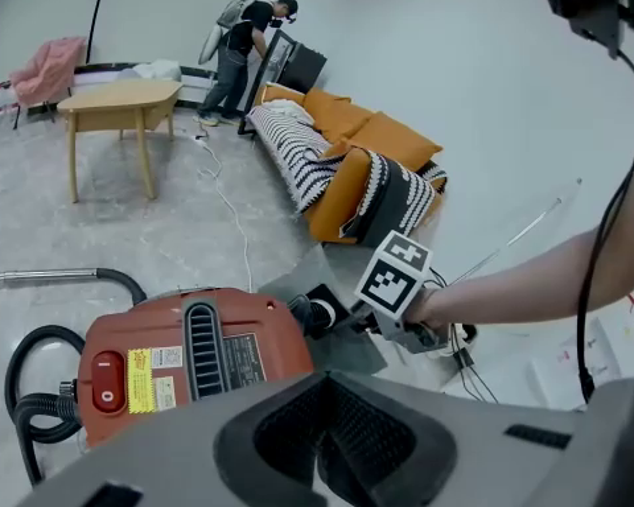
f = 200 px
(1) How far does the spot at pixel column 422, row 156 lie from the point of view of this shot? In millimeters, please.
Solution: 936 millimeters
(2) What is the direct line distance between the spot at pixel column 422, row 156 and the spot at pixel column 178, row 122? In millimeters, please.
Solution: 2123 millimeters
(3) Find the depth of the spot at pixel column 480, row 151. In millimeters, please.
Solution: 849 millimeters
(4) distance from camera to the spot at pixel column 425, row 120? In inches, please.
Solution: 43.0 inches
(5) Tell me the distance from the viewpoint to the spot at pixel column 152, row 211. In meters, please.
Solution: 0.775 meters
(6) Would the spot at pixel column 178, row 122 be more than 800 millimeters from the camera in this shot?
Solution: yes
